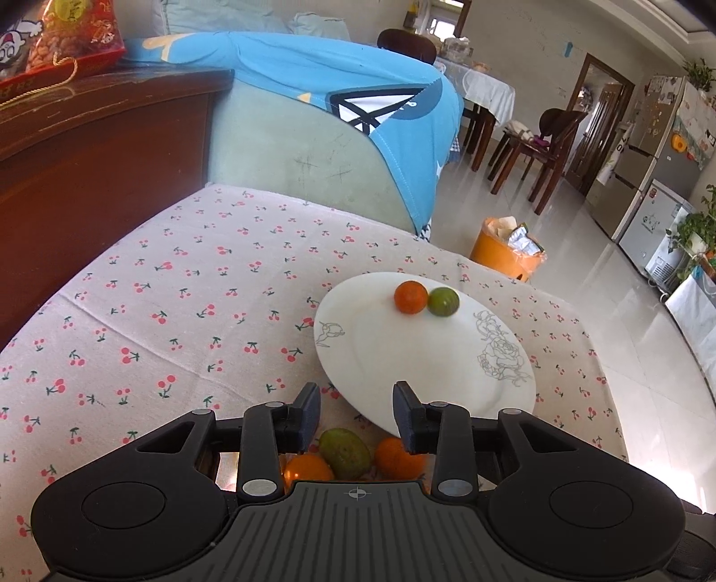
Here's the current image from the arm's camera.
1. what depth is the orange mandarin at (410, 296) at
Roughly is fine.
around 12 inches
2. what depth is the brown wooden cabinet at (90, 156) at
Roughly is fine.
around 8 inches
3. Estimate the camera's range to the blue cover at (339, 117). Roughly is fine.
around 14 inches
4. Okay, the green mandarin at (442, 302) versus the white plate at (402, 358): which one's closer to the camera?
the white plate
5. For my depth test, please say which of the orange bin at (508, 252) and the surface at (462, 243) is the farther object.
the surface at (462, 243)
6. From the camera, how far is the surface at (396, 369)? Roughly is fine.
around 10 inches
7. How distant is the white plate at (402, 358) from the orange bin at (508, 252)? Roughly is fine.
around 25 inches
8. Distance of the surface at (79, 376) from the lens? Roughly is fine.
around 7 inches
